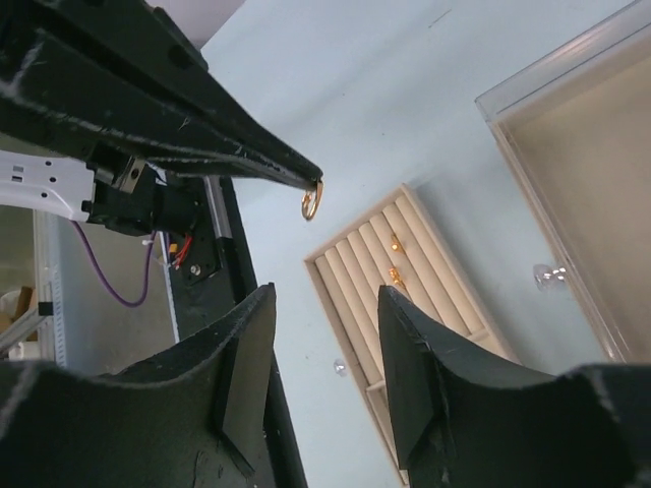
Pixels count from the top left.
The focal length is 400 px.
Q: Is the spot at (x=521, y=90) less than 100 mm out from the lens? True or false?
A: False.
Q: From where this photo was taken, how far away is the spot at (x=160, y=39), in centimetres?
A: Around 13.8 cm.
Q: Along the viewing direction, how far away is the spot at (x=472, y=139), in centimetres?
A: Around 35.7 cm.
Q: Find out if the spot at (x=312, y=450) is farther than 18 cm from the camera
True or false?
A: True.
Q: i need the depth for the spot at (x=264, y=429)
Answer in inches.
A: Around 17.6 in.
